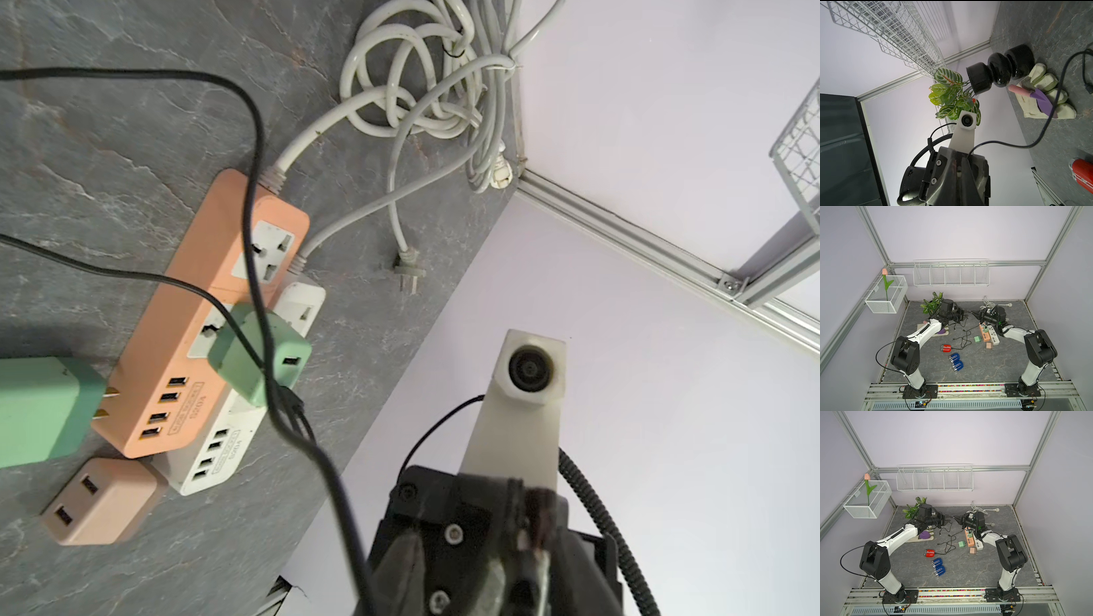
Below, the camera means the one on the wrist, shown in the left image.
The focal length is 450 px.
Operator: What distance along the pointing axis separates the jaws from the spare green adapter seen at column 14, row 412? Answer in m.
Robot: About 0.087 metres.
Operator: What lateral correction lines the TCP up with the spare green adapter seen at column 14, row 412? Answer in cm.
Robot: That's 19.6 centimetres left.
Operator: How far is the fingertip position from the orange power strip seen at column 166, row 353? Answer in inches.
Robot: Estimated at 8.9 inches.
